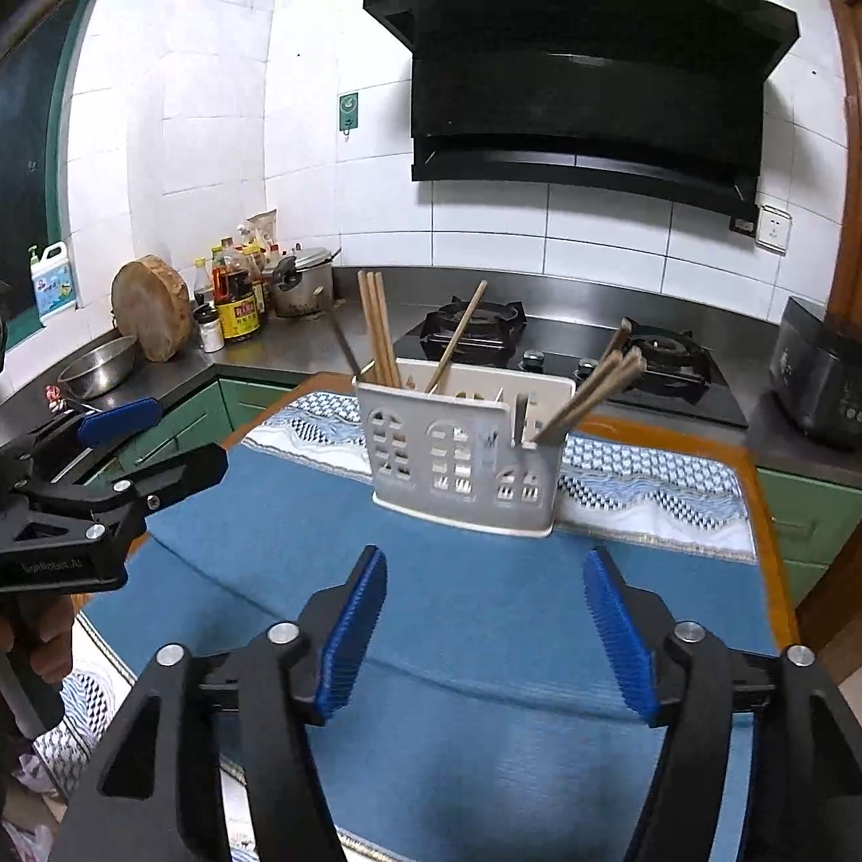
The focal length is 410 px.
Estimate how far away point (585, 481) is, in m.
0.466
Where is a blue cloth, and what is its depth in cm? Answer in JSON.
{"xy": [485, 735], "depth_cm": 24.0}
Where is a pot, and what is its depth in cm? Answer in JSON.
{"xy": [301, 274], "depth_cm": 100.1}
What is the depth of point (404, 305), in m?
1.152
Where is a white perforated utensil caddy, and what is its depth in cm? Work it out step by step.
Position in the image: (444, 459)
Endpoints: (364, 430), (560, 460)
Span in the image = √((560 − 364)² + (460 − 430)²) = 198 px
Actual span ≈ 18.4 cm
Distance = focal length × actual span / span in the image = 410 × 18.4 / 198 = 38.1 cm
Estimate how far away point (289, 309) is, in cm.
106.3
